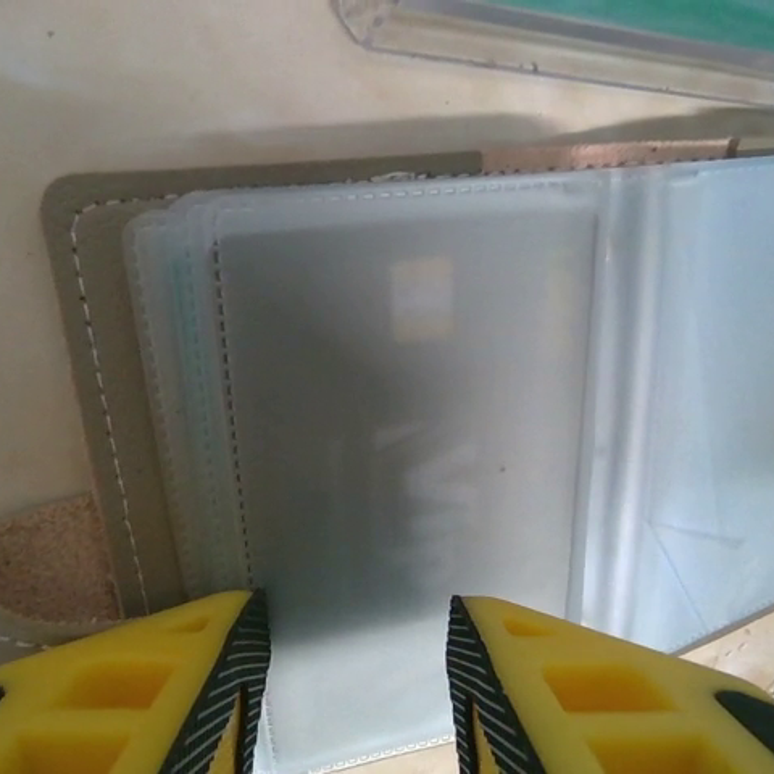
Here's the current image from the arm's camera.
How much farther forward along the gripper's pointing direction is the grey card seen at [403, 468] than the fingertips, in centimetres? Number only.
0.9
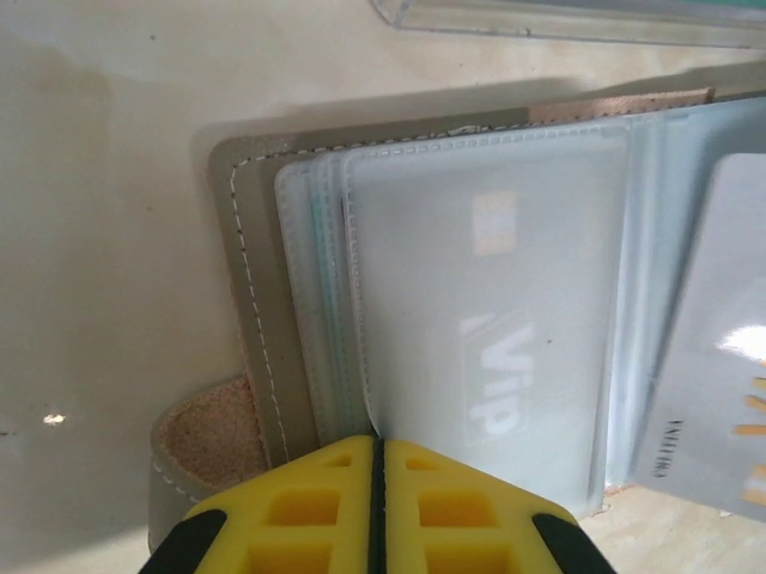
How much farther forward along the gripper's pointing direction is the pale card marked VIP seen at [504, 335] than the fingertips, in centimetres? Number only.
1.3
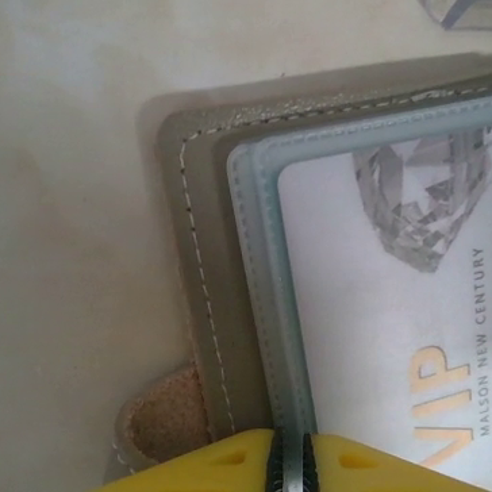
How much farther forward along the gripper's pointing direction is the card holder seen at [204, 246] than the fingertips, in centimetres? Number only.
1.0
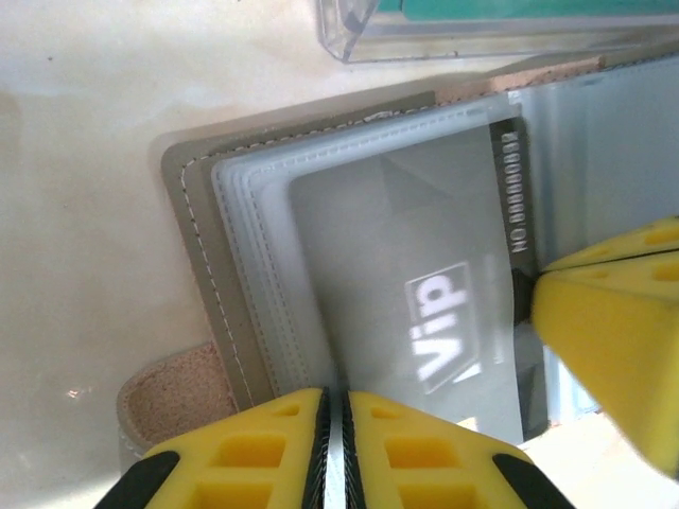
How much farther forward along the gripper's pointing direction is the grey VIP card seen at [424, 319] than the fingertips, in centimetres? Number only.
0.8
